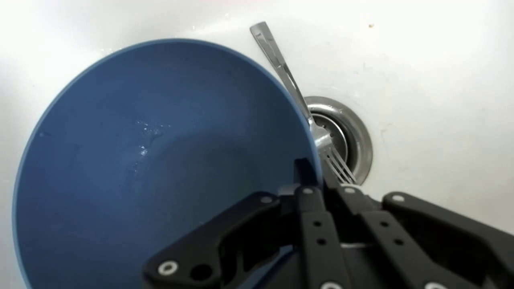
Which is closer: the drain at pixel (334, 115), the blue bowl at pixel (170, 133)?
Between the drain at pixel (334, 115) and the blue bowl at pixel (170, 133), the one more in the foreground is the blue bowl.

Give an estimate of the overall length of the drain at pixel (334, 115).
The actual length of the drain at pixel (334, 115) is close to 9.0 centimeters.

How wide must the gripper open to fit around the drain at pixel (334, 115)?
Width-wise, the drain at pixel (334, 115) comes in at 3.8 centimeters.

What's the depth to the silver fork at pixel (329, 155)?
The estimated depth of the silver fork at pixel (329, 155) from the camera is 30.9 centimeters.

